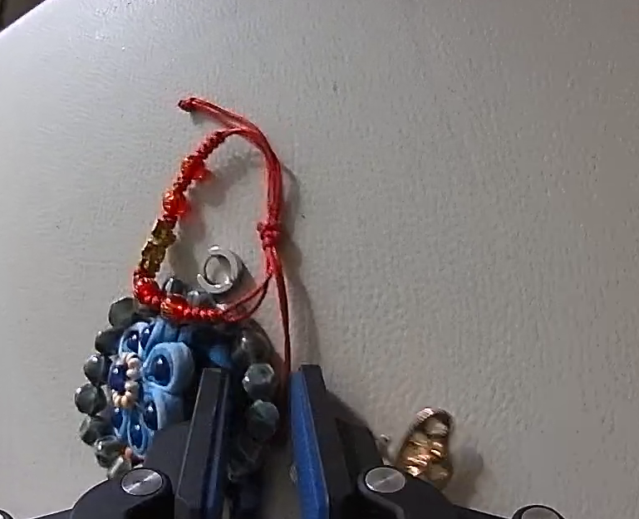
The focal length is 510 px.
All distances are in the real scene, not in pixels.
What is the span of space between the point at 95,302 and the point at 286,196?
6.7 centimetres

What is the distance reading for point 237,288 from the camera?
0.434 ft

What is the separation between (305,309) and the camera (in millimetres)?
126

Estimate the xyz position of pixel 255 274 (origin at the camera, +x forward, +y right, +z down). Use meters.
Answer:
(0.132, -0.016, 0.004)

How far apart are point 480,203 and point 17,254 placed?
6.05 inches

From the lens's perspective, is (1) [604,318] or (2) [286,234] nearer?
(1) [604,318]

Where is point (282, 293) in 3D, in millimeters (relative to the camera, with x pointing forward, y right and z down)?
(128, -9, 9)

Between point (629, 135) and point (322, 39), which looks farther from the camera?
point (322, 39)

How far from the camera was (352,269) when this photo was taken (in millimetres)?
125

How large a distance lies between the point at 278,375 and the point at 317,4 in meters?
0.111

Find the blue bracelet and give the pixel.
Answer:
(140, 389)

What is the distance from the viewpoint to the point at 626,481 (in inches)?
3.64

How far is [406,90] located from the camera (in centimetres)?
13.1

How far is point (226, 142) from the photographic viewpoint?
0.144m

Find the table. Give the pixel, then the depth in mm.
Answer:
(496,99), 122 mm

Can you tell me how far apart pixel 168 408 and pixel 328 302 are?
4.6 centimetres

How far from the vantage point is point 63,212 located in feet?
0.521

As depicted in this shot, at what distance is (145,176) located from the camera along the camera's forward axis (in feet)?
0.496
